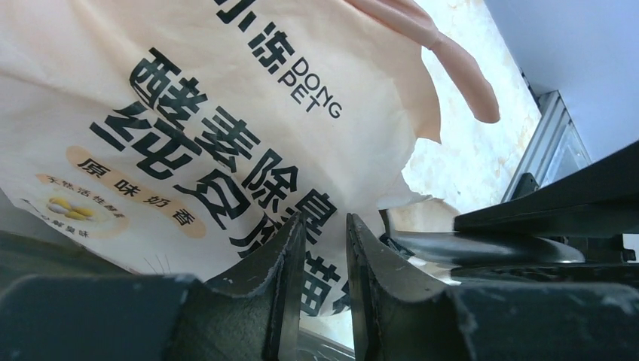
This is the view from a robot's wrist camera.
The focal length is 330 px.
In terms of distance to the camera, between the surface at x=436, y=190 and the surface at x=296, y=142 the larger belongs to the surface at x=436, y=190.
The distance from the surface at x=582, y=58 to the surface at x=404, y=109 is 61.6 centimeters.
Depth-wise, of the surface at x=582, y=58 and the surface at x=396, y=38, the nearer is the surface at x=396, y=38.
Relative to the camera, the surface at x=56, y=270 sits at a depth of 16.4 centimeters.
From the lens, the surface at x=404, y=109 is about 15.8 centimeters away.
The surface at x=297, y=138 appears at a camera distance of 14.3 centimeters.
Between the surface at x=56, y=270 and the surface at x=396, y=38, the distance is 20.1 centimeters.
